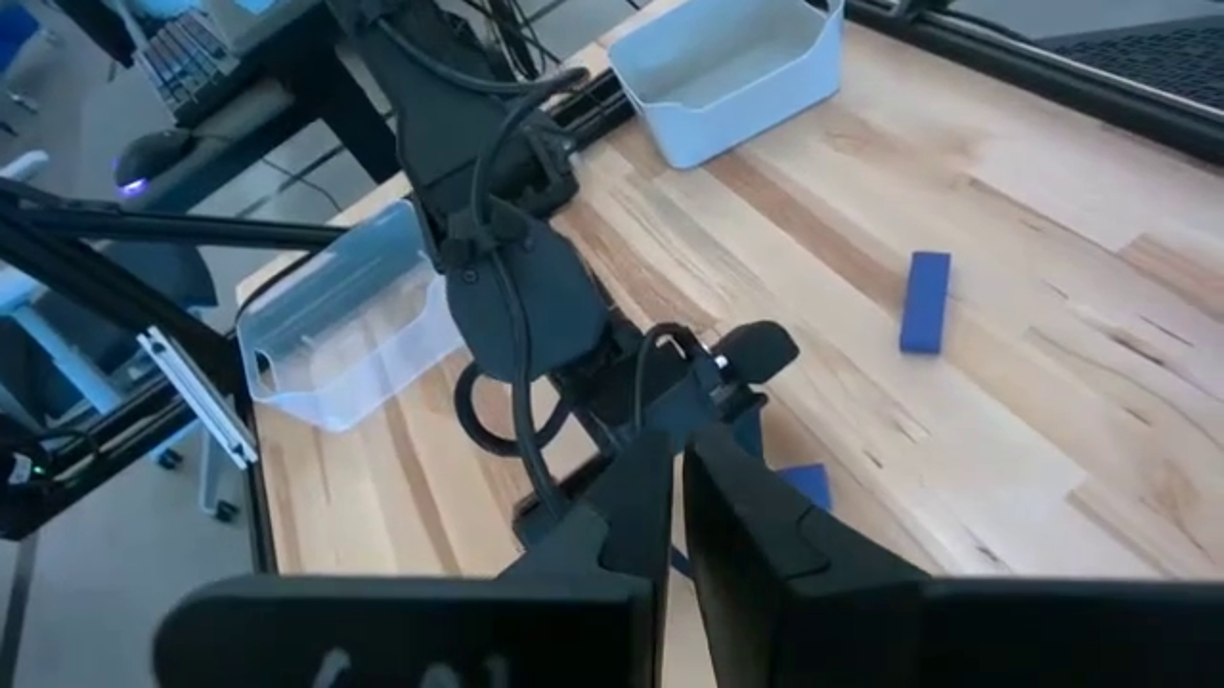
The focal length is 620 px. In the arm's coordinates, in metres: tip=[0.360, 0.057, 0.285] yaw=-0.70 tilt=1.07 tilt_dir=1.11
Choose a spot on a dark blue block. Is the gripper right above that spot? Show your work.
Dark blue block: pixel (928, 264)
Going straight down, the gripper lands: below the picture
Gap right in the picture ≈ 0.105 m
Gap up in the picture ≈ 0.257 m
Picture right, in the arm's axes = (cos(yaw), sin(yaw)) = (cos(-0.70), sin(-0.70)) = (0.765, -0.644)
Picture up, in the arm's axes = (-sin(yaw), cos(yaw)) = (0.644, 0.765)
Move = gap right × picture right + gap up × picture up = 0.105 × (0.765, -0.644) + 0.257 × (0.644, 0.765) = (0.246, 0.129) m
New position = tip + move = (0.360, 0.057) + (0.246, 0.129) = (0.606, 0.186) m
Distance to move = √(0.246² + 0.129²) = 0.278 m
Lined up (within 0.02 m)? 0.278 ≥ 0.02, so no
